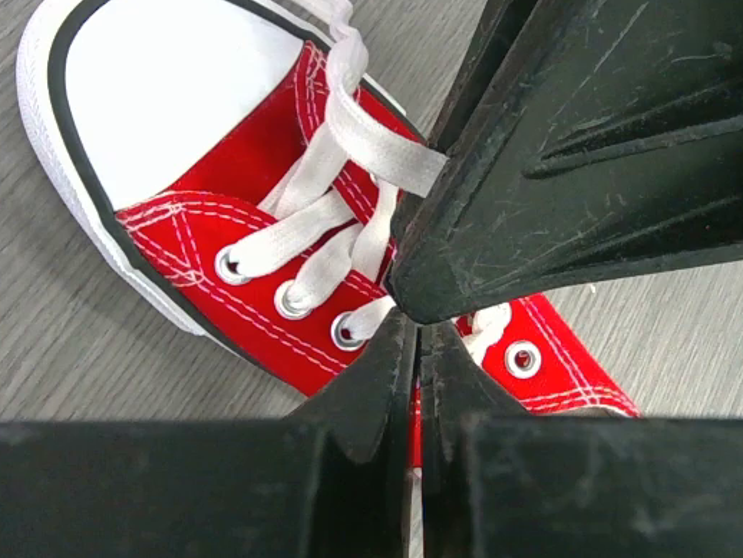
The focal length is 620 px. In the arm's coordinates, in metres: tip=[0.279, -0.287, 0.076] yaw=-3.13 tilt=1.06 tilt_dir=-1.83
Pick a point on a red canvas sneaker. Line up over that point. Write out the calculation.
Red canvas sneaker: pixel (234, 157)
Where the gripper would land: (334, 322)
Gap right in the picture ≈ -0.041 m
Gap up in the picture ≈ 0.039 m
Picture right, in the arm's axes = (cos(yaw), sin(yaw)) = (cos(-3.13), sin(-3.13)) = (-1.000, -0.012)
Picture up, in the arm's axes = (-sin(yaw), cos(yaw)) = (0.012, -1.000)
Move = gap right × picture right + gap up × picture up = -0.041 × (-1.000, -0.012) + 0.039 × (0.012, -1.000) = (0.041, -0.039) m
Target = tip + move = (0.279, -0.287) + (0.041, -0.039) = (0.320, -0.326) m
Distance to move = √(0.041² + (-0.039)²) = 0.057 m
Lined up before the move (within 0.02 m)? 0.057 ≥ 0.02, so no
